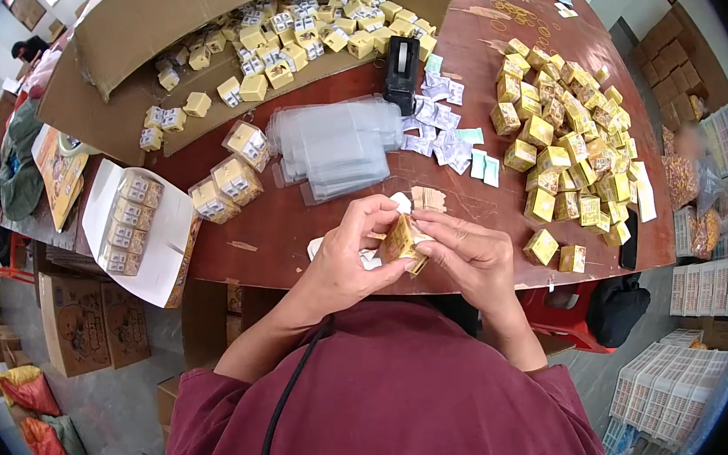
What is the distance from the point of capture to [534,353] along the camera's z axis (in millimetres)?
289

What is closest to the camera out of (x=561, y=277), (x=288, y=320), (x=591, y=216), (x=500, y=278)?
(x=500, y=278)

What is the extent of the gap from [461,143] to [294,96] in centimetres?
32.9

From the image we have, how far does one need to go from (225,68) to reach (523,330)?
725mm

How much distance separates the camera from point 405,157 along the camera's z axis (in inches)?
18.06

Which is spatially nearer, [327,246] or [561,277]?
[327,246]

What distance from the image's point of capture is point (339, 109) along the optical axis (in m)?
0.406

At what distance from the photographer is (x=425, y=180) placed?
0.450 meters

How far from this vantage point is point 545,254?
395 mm

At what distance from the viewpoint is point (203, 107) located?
43.5 centimetres

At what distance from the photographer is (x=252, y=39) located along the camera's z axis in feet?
1.340

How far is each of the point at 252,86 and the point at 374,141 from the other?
257 mm

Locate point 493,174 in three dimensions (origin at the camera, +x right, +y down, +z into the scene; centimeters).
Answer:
(23.7, -9.4, 45.0)

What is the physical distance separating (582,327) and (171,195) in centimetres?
112.1

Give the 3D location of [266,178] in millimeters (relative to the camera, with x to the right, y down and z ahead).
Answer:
(-171, -84, 447)

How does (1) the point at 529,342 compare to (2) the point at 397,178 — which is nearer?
(1) the point at 529,342

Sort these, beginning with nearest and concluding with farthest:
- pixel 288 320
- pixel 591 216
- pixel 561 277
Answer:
pixel 288 320, pixel 591 216, pixel 561 277

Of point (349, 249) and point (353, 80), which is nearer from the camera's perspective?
point (349, 249)

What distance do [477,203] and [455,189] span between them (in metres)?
0.047

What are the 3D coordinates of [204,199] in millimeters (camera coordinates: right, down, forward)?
(-244, -41, 362)

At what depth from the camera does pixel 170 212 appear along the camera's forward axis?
16.90 inches

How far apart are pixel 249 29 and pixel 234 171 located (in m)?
0.303

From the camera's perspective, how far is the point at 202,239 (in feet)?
1.420
